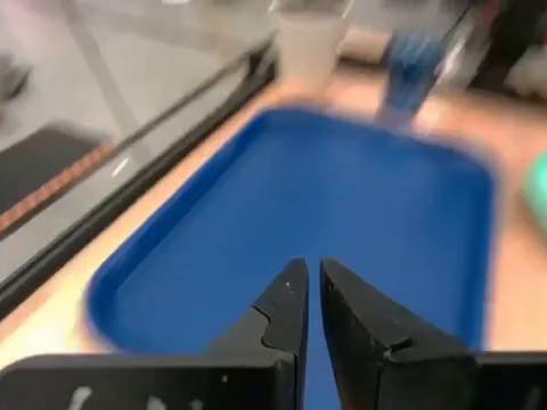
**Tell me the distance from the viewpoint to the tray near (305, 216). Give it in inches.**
Looks like 16 inches.

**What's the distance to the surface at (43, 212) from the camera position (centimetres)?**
It's 165 centimetres away.

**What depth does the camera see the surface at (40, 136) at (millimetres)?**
Roughly 1955 millimetres from the viewpoint.

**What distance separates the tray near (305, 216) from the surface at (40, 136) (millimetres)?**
The distance is about 2021 millimetres.

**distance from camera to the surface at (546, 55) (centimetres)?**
Roughly 57 centimetres from the viewpoint.

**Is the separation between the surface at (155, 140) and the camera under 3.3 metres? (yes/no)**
yes

